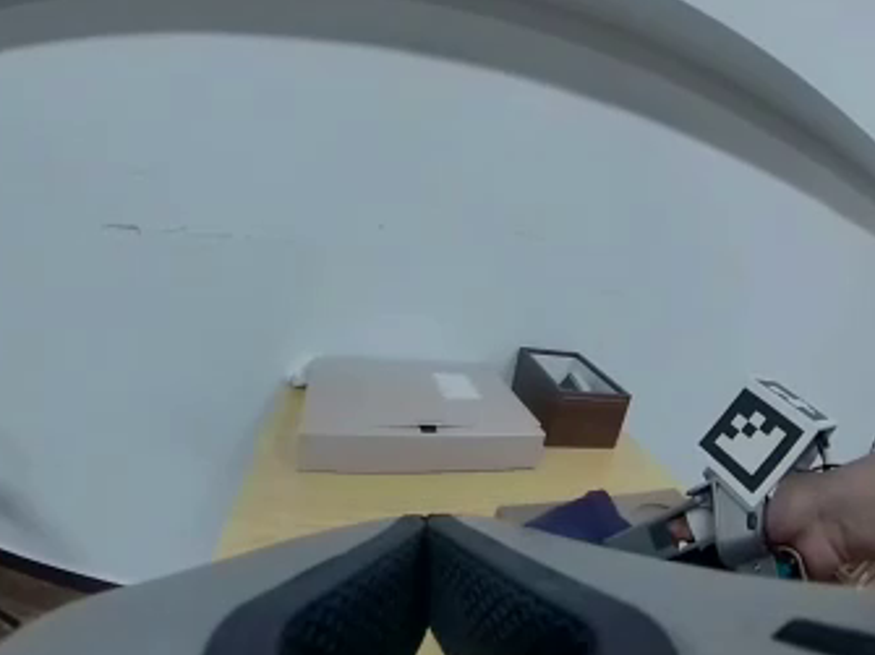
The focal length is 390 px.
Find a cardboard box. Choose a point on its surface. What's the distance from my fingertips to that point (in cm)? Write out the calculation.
Where the fingertips would meet: at (448, 511), depth ≈ 11.0 cm
Cardboard box: at (377, 413), depth ≈ 50.8 cm
Forward = object depth - fingertip depth = 50.8 - 11.0 = 39.8 cm
Right of the fingertips ≈ -6.6 cm
Down from the fingertips ≈ 5.7 cm
Straight-line distance = sqrt(forward^2 + right^2 + down^2) = sqrt(39.8^2 + (-6.6)^2 + 5.7^2) = 40.7 cm
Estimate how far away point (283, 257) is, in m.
0.64
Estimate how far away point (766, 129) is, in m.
0.69
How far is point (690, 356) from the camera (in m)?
0.81
